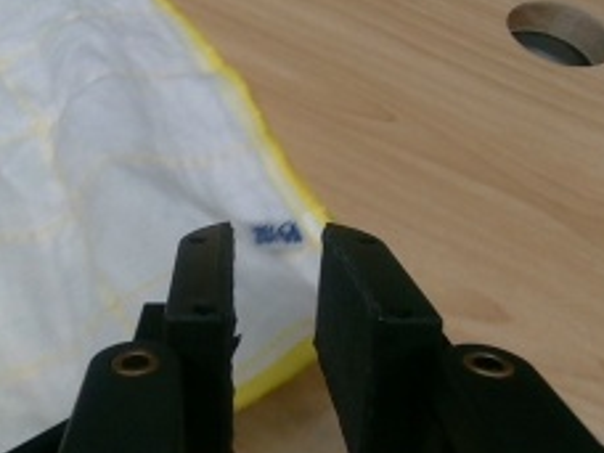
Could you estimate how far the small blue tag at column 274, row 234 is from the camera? ~7.7 inches
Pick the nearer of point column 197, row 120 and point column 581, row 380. point column 581, row 380
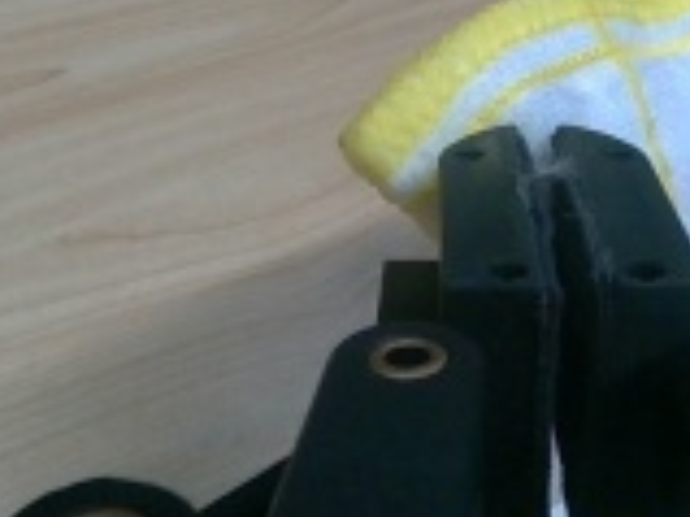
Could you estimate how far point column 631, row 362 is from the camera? ~2.9 inches
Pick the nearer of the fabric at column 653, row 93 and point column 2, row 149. the fabric at column 653, row 93
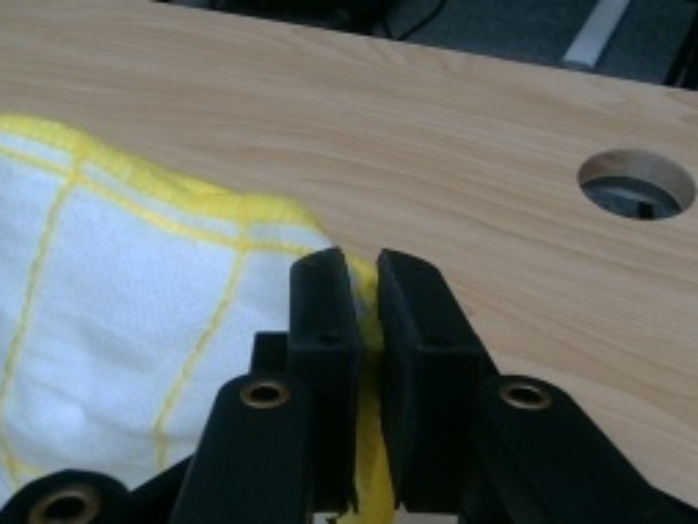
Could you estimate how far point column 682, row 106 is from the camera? ~12.9 inches
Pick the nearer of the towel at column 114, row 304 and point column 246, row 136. the towel at column 114, row 304
